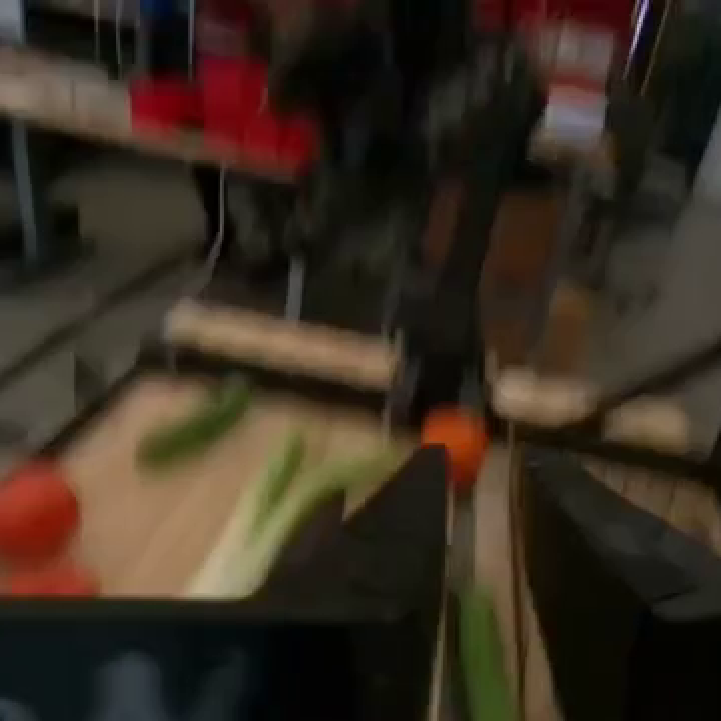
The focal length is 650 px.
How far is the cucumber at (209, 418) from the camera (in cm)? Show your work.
Actual span ~ 15.2 cm
Opposite edges: (140, 466), (251, 390)
Span in the image = sqrt((251 - 140)**2 + (466 - 390)**2) = 135 px
Depth = focal length * actual span / span in the image = 650 * 15.2 / 135 = 73.2 cm
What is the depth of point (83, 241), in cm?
324.1
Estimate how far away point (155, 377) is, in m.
0.804
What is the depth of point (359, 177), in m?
0.337
